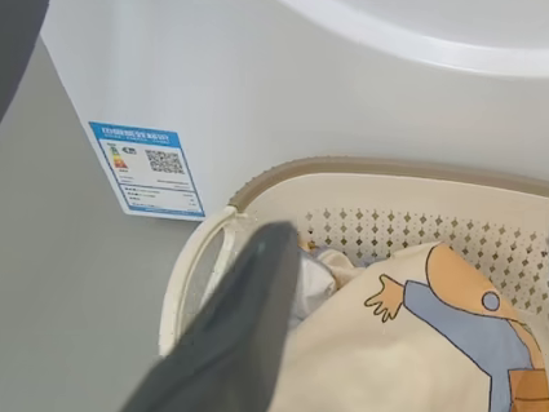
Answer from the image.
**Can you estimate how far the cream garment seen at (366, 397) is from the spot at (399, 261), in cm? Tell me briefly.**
roughly 9.3 centimetres

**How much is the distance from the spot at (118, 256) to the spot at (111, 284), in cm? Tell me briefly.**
Straight line: 2.6 centimetres.

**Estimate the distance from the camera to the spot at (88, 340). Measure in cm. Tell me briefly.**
Close to 53.1 centimetres.

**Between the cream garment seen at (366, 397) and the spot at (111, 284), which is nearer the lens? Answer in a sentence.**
The cream garment seen at (366, 397) is in front.

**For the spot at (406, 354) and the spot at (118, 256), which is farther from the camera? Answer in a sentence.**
The spot at (118, 256) is the farther one.

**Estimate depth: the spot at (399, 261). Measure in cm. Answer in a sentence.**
I'd estimate 43.1 centimetres.

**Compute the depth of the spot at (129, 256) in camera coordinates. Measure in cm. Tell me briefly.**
Around 57.1 centimetres.

